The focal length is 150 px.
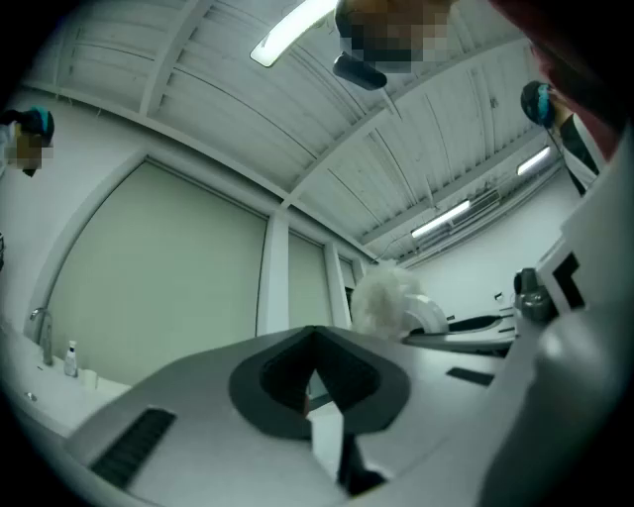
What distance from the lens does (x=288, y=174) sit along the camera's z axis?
5.187 feet

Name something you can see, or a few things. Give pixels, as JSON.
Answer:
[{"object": "duster", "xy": [386, 297]}]

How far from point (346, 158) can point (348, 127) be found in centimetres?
35.3

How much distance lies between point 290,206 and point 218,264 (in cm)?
110.7

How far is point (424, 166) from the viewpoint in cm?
158.2

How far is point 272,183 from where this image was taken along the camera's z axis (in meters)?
1.46

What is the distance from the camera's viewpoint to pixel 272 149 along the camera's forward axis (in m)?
1.32

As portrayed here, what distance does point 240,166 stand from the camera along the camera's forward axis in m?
1.24

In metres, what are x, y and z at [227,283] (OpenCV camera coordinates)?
(-0.732, 0.240, 1.095)

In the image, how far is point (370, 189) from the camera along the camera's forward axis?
1.87 m

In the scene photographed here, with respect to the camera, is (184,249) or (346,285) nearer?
(184,249)

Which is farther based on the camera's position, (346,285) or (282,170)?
(346,285)

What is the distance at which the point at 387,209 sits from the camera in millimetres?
2179

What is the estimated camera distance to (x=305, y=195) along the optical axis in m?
1.85

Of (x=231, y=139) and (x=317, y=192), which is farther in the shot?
(x=317, y=192)

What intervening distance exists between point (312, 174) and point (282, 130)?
1.789 feet

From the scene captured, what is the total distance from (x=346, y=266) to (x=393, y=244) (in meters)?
1.12

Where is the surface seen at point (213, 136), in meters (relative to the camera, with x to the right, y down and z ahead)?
(-1.015, -1.155, 1.053)
